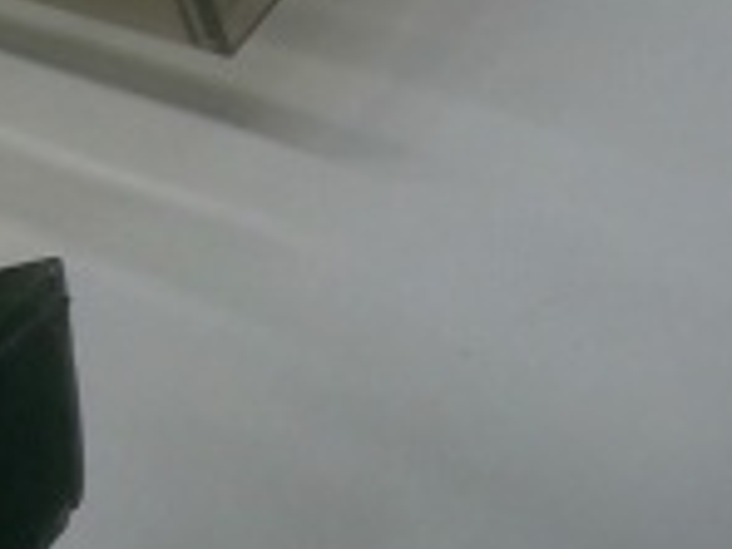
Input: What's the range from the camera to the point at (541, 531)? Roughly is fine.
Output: about 15 cm
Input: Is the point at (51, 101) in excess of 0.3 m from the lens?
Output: no
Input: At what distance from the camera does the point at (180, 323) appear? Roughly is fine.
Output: about 19 cm
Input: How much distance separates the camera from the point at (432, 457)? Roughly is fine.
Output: about 16 cm
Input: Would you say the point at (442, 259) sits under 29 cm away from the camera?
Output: yes
